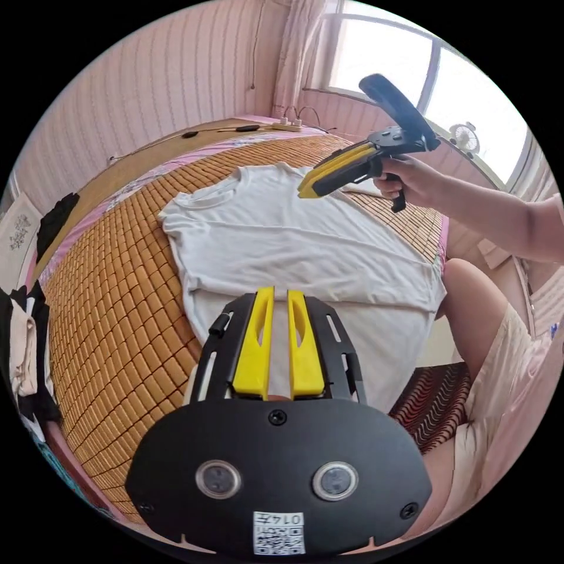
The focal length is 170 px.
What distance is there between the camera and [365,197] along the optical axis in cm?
42.3

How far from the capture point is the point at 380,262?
0.30m

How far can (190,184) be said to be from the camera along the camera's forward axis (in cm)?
39.1

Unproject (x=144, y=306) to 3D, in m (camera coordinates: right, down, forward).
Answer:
(-0.237, 0.032, 0.222)

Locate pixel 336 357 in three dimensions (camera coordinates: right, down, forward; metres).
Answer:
(0.025, 0.033, 0.072)

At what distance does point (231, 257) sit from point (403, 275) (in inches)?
13.56

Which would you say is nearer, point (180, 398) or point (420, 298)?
point (180, 398)

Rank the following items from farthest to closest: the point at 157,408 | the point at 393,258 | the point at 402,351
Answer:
1. the point at 393,258
2. the point at 402,351
3. the point at 157,408

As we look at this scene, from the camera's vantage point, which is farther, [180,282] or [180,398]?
[180,282]

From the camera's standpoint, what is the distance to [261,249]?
0.29m

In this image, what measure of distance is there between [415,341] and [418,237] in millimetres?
313

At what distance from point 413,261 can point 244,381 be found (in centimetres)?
42.6

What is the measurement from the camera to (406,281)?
11.45 inches

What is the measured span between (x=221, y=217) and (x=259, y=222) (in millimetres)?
86

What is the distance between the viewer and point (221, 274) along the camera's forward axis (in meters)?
0.26

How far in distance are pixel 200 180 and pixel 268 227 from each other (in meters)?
0.31

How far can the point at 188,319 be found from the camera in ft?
0.73

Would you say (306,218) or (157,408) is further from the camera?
(306,218)

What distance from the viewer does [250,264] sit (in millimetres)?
273

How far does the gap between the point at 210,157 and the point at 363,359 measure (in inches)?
31.19

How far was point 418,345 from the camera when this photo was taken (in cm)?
24.1

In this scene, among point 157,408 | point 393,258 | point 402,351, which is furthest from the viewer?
point 393,258

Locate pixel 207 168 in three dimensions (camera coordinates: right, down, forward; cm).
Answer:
(-26.1, -40.8, 44.5)
